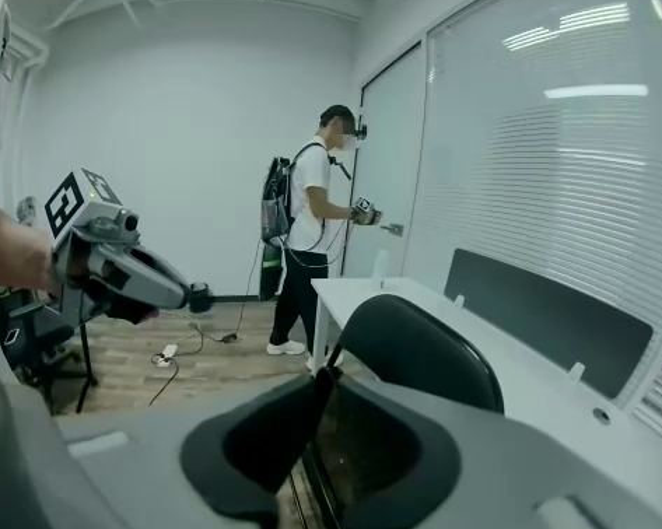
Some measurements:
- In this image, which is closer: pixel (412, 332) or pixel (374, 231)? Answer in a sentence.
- Pixel (412, 332) is the nearer one.
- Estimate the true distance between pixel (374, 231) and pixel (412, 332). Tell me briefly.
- 4.3 ft
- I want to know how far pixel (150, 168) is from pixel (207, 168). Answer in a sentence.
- I get 1.9 ft.
